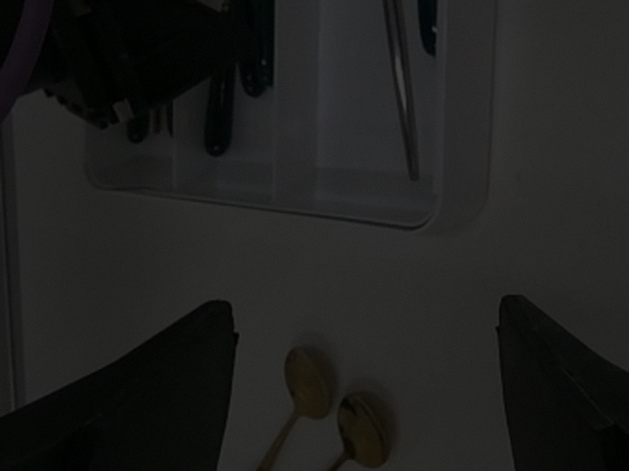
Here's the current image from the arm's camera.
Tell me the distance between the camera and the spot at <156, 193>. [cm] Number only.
44.0
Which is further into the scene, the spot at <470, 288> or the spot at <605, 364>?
spot at <470, 288>
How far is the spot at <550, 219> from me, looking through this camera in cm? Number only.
31.6
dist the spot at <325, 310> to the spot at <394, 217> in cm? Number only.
7.7
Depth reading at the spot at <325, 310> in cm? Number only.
41.2
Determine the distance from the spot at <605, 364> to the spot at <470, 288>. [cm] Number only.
24.9
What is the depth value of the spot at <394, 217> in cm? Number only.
36.3
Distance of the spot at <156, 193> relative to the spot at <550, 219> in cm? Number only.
23.2
